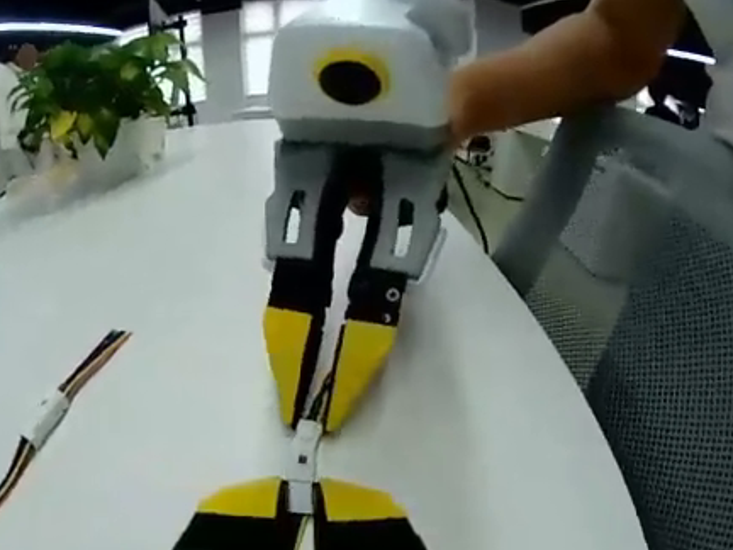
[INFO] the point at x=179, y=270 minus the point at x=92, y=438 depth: 14.4 centimeters.
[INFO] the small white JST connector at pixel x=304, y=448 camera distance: 12.9 centimeters.
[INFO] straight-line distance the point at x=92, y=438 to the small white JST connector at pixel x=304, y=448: 10.3 centimeters.
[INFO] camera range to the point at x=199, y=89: 450.0 centimeters.
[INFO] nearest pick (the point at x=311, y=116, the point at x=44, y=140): The point at x=311, y=116.
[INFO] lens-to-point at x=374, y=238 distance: 15.3 centimeters.
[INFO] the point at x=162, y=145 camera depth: 59.8 centimeters.
